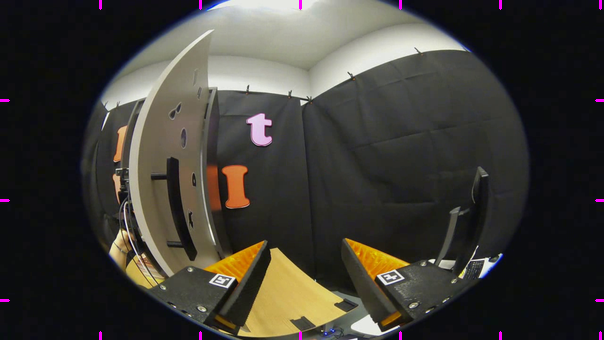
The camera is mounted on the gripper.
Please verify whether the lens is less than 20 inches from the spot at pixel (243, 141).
no
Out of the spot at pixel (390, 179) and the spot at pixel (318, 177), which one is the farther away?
the spot at pixel (318, 177)
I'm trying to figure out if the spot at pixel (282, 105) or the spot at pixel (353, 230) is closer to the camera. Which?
the spot at pixel (353, 230)
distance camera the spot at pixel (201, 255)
roughly 10 inches
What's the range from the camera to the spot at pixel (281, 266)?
roughly 28 inches
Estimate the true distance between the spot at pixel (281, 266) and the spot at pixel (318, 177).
roughly 31 inches
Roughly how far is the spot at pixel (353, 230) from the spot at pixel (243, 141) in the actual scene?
roughly 41 inches
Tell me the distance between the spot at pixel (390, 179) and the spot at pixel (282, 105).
roughly 44 inches
